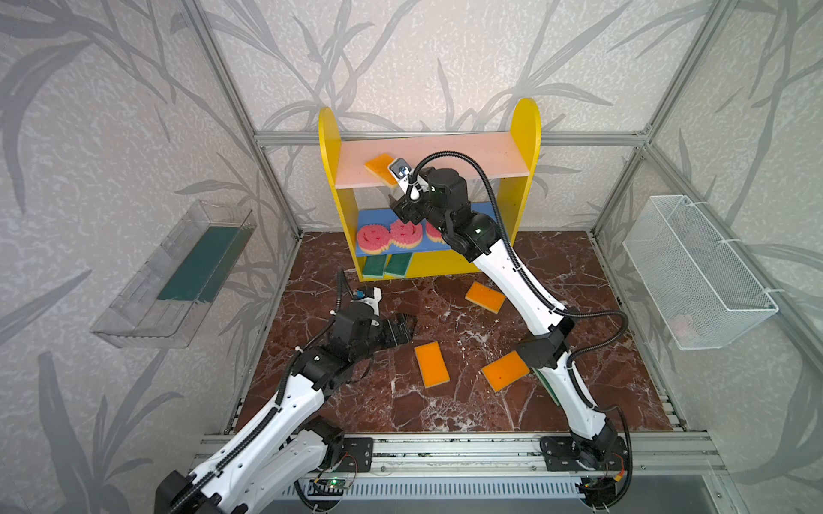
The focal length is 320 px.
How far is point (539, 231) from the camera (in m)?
1.242
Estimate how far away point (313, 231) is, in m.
1.276
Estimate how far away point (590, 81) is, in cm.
86.8
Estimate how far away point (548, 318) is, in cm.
55.0
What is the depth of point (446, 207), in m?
0.581
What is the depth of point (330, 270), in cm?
112.2
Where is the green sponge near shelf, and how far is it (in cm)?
(374, 264), 109.7 cm
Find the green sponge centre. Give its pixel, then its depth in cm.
(397, 267), 109.5 cm
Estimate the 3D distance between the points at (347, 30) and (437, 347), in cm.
85.8
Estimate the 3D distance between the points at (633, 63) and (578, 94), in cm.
14.2
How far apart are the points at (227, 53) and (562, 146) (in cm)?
97.5
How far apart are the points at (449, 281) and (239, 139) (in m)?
0.776
